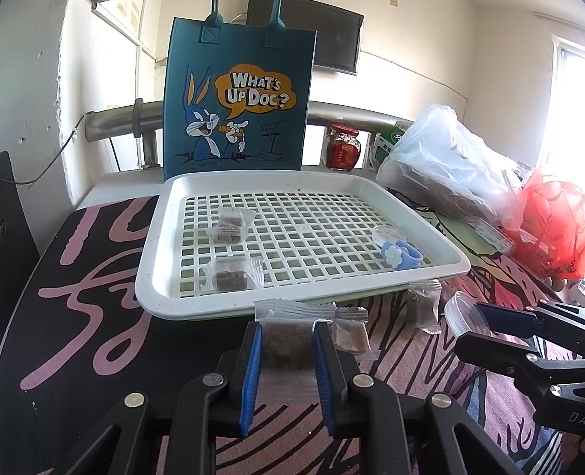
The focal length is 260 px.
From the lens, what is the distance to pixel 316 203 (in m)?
0.358

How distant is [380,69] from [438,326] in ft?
6.379

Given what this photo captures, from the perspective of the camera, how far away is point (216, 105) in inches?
15.61

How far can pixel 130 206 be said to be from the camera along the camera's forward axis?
30.6 centimetres

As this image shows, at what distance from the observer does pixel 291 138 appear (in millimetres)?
462

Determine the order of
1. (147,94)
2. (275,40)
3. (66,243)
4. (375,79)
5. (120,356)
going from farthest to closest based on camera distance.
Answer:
1. (375,79)
2. (147,94)
3. (275,40)
4. (66,243)
5. (120,356)

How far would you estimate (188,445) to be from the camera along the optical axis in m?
0.045

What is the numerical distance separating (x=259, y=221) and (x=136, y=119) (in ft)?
1.132

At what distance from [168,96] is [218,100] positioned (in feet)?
0.279

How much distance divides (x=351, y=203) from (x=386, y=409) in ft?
1.121

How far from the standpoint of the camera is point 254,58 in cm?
37.6

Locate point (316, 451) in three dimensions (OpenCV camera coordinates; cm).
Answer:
(1.5, 11.6, 10.9)

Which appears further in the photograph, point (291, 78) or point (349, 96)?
point (349, 96)

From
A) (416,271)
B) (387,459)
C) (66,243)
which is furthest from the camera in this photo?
(66,243)

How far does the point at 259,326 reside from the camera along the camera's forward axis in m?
0.115

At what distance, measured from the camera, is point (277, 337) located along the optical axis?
0.379 ft

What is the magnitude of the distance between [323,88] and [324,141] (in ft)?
3.978

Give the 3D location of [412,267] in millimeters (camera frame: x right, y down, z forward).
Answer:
(117, 27, 235)

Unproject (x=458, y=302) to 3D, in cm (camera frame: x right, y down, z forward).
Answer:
(10.5, 3.8, 13.8)

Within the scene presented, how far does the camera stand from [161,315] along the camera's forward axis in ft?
0.452

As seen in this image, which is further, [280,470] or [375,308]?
[375,308]

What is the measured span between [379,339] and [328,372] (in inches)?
4.83
